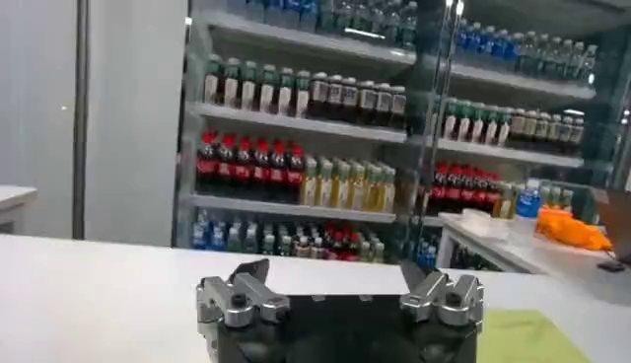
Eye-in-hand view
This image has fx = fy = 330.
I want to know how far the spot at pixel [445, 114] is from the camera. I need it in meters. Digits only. 1.471
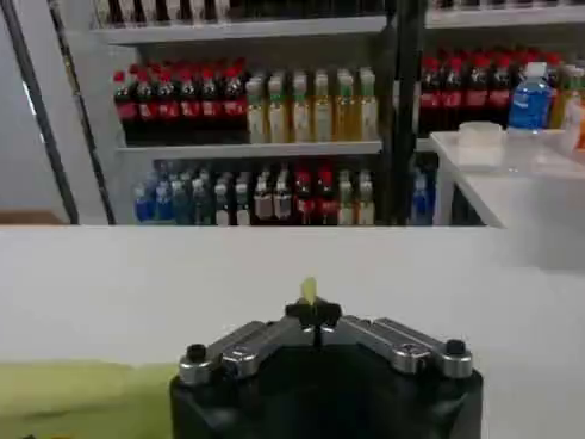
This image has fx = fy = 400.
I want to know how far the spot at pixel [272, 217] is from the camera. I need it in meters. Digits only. 1.377
